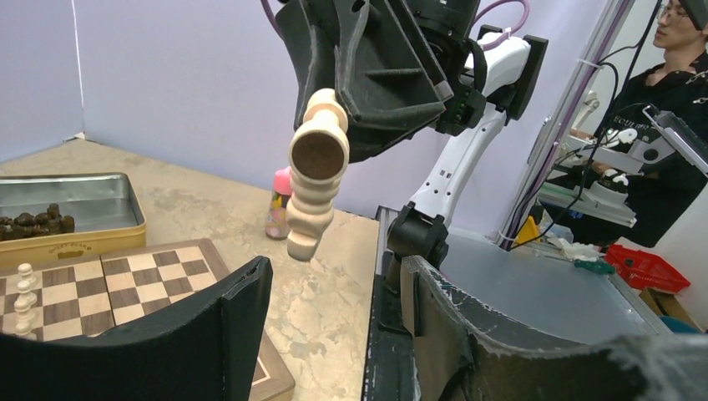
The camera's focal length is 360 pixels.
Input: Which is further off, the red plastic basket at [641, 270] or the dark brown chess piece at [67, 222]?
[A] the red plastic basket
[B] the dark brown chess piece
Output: [A]
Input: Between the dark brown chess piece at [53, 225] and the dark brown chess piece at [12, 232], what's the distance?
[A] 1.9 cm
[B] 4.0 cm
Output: [B]
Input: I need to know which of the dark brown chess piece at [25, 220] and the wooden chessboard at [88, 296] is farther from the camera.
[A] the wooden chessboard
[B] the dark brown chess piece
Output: [B]
